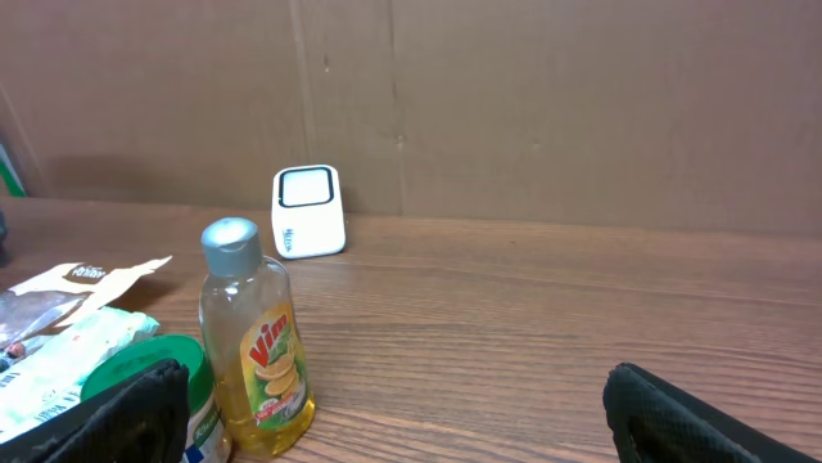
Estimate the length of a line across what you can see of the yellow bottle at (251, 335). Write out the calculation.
Physical size ≈ 5.5 cm
Endpoints: (206, 346), (296, 326)
Size in the image = sqrt((296 - 206)^2 + (346 - 326)^2) = 92 px
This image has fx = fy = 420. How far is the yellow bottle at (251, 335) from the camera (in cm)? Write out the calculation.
Distance = focal length * physical size / size in the image = 420 * 5.5 / 92 = 25.1 cm
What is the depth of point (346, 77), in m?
0.587
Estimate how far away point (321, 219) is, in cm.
52.9
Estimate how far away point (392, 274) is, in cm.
49.9
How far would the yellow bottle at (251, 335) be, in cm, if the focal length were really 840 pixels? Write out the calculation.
Distance = focal length * physical size / size in the image = 840 * 5.5 / 92 = 50.2 cm
